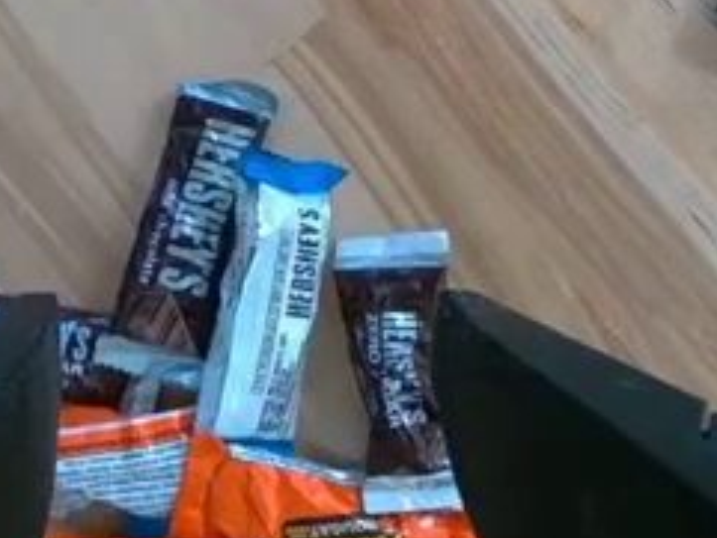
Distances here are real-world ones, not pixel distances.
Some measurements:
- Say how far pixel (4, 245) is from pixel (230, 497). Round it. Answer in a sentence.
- That's roughly 10 cm.
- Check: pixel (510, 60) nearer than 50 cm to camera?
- yes
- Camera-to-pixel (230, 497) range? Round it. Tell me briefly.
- Roughly 26 cm.
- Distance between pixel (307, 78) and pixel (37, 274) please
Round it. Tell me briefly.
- About 10 cm.
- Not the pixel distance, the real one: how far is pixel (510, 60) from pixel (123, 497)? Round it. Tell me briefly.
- About 16 cm apart.
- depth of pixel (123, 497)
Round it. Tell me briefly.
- 27 cm or so.
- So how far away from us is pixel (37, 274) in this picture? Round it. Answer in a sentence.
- It's roughly 28 cm from the lens.
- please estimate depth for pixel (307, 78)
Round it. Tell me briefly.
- About 28 cm from the camera.
